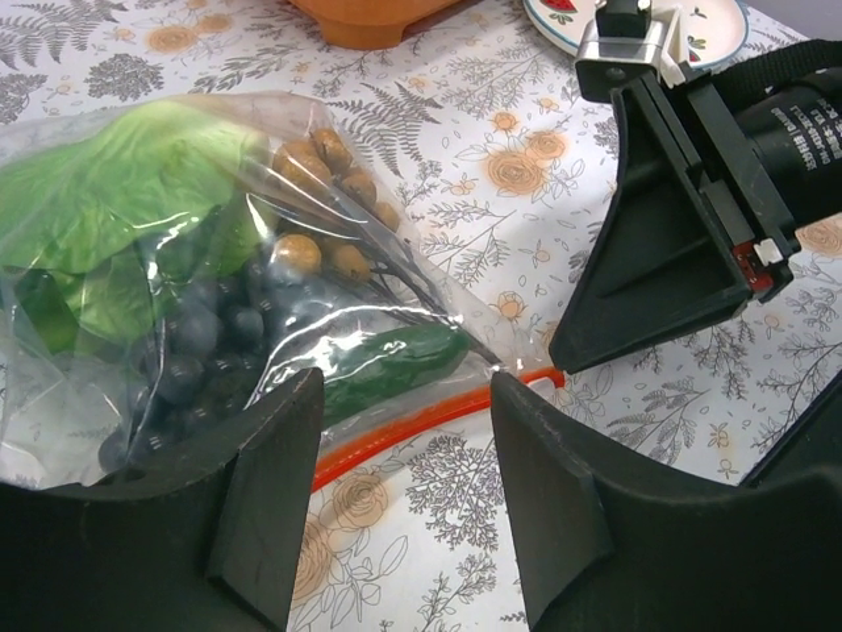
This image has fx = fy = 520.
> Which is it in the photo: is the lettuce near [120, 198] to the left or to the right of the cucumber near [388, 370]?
Left
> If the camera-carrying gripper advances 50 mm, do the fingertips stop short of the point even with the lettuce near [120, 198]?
Yes
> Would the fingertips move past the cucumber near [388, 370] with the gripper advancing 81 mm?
Yes
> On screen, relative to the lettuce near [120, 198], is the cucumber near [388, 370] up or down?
Down
